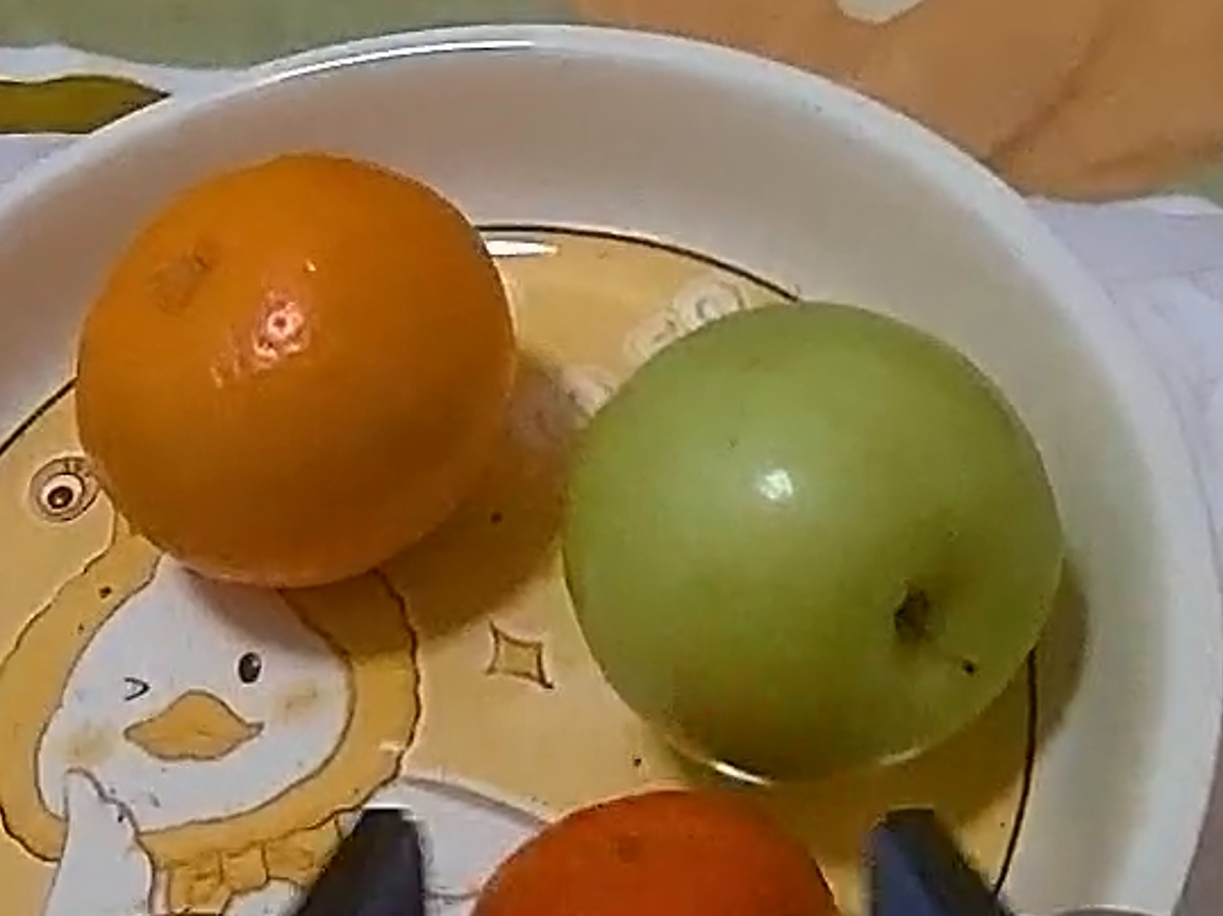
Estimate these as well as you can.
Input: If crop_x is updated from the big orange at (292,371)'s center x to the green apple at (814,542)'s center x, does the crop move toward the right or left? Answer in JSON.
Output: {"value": "right"}
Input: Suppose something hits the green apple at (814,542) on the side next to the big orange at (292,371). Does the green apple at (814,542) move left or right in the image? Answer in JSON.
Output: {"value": "right"}
